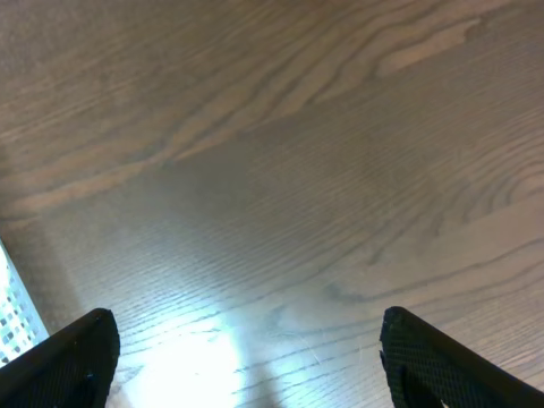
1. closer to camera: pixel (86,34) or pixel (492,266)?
pixel (86,34)
